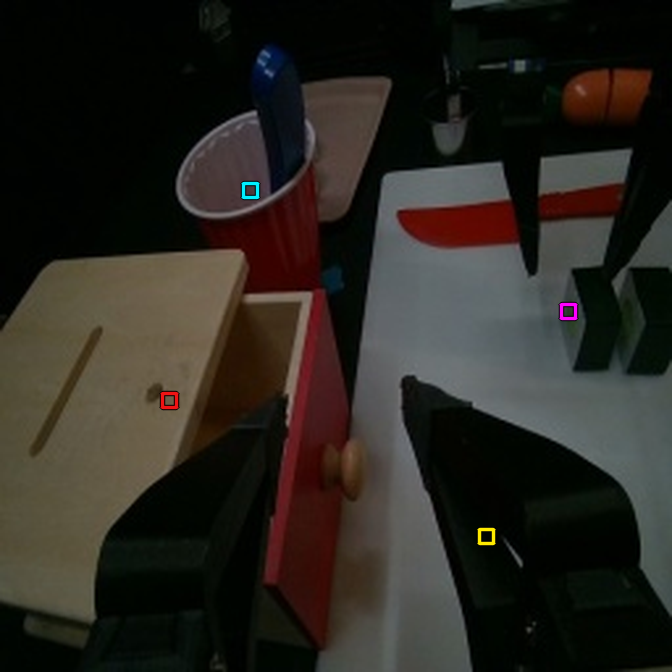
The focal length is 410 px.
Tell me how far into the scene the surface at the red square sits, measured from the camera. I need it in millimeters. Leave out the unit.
178
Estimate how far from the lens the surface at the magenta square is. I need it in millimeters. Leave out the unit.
250
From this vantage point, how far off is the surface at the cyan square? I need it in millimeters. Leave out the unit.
314
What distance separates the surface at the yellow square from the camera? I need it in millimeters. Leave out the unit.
110
